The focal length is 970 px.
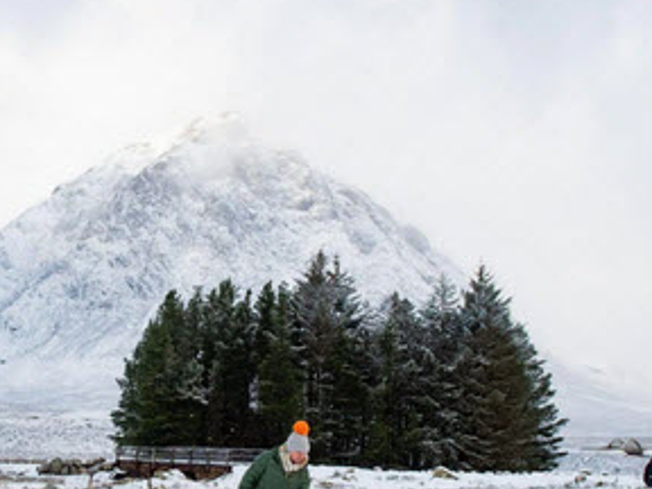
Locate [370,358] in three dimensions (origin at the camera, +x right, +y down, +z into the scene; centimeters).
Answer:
(229, 606, 5152)

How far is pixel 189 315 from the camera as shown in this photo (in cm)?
5406

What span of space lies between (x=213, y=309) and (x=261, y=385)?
21.2ft

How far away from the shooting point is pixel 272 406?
47.3 meters

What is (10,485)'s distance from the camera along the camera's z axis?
3635 cm

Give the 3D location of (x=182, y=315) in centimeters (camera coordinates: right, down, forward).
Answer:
(-818, 406, 5463)

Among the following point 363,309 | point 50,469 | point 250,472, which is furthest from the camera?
point 363,309

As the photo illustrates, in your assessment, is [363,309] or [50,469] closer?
[50,469]

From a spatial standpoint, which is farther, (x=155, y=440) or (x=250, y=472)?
(x=155, y=440)

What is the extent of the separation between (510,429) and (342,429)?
888cm

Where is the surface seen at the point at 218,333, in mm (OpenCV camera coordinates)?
(-5761, 4803, 51560)

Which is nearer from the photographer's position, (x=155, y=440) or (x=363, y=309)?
(x=155, y=440)

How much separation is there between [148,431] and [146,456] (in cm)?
237

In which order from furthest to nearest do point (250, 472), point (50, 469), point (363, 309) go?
1. point (363, 309)
2. point (50, 469)
3. point (250, 472)

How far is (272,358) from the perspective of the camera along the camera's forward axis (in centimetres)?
4756

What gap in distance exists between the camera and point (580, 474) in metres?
46.4

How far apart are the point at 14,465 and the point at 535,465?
29.2 meters

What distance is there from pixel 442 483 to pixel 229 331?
48.9 ft

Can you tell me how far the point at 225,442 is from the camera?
50.6 meters

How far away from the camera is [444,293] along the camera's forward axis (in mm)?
55499

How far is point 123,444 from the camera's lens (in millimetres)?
52826

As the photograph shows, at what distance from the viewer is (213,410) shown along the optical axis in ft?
168

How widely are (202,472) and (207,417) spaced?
23.7 ft
